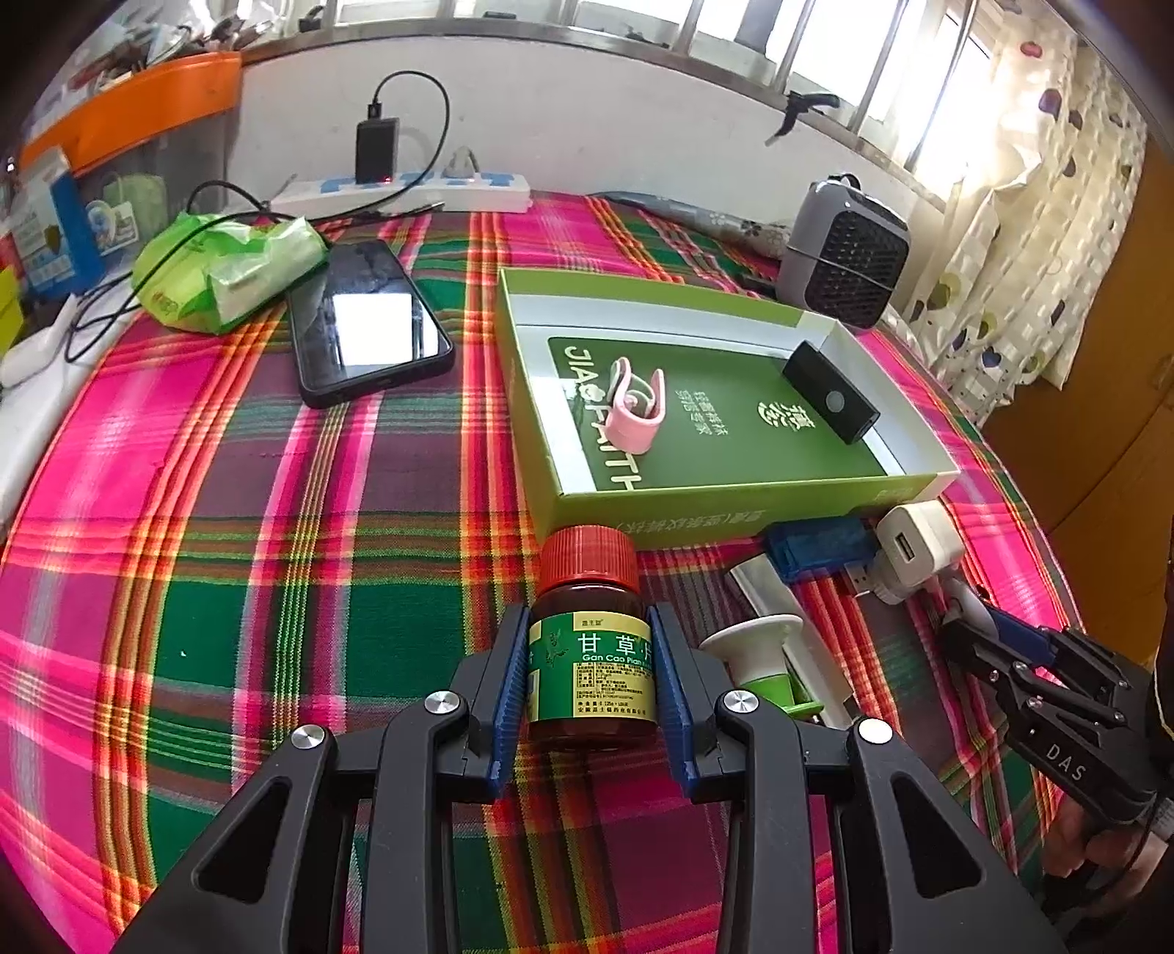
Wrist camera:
If the robot exchanged the positions of the brown medicine bottle near 593,697 and the green packet near 234,266, would the brown medicine bottle near 593,697 appear on the right or left of the green packet near 234,266?
=> left
Sliding a ruler held flat across the picture from its top edge downward, which of the phone or the brown medicine bottle near 593,697 does the ruler reach first?
=> the phone
A puck slides from the phone horizontally toward the left border of the image. Will it go over the image's central vertical line?
=> no
If this photo were flipped top-to-bottom, on which side of centre would the green packet near 234,266 be: right or left?
=> left
If the brown medicine bottle near 593,697 and the phone swapped places, on which side of the brown medicine bottle near 593,697 would the phone then be in the image, right or left?
=> right
Reading the image from its top edge downward, does the phone come after the brown medicine bottle near 593,697?
=> no
